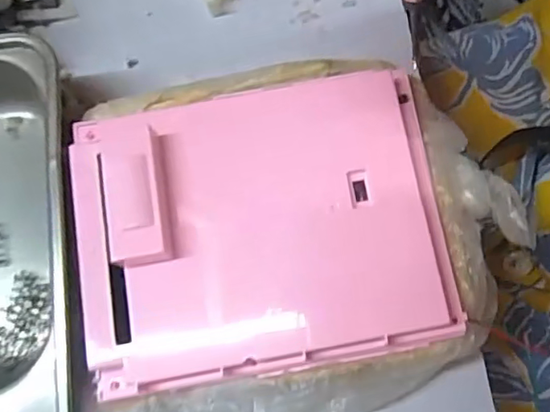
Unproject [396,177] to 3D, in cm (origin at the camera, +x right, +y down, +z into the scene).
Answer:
(5.4, -1.3, 24.2)

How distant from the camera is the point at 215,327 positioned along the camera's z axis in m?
0.23

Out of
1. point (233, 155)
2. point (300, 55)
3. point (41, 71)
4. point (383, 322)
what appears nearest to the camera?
point (383, 322)

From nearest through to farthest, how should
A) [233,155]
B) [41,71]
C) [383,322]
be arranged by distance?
[383,322]
[233,155]
[41,71]

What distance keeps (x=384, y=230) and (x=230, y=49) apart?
158mm

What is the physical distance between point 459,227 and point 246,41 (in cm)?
16.8

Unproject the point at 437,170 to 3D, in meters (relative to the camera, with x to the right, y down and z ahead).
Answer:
(0.079, -0.017, 0.261)

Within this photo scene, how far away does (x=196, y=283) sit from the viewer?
235 mm

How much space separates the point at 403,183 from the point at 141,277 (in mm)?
120

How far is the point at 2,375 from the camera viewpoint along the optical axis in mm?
274

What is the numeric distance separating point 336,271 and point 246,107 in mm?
86

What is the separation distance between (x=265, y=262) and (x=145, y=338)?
59 millimetres

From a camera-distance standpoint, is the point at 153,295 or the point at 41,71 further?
the point at 41,71

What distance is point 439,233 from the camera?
23.6 centimetres

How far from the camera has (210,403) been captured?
0.787 feet

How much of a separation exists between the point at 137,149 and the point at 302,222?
0.08 metres

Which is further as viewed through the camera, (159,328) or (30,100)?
(30,100)

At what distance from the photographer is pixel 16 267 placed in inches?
11.48

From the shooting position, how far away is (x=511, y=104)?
1.158ft

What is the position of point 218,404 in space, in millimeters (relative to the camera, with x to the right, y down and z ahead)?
(-25, 87, 240)

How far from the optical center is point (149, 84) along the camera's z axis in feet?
1.06

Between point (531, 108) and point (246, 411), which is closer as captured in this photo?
point (246, 411)

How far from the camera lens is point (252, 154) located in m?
0.24
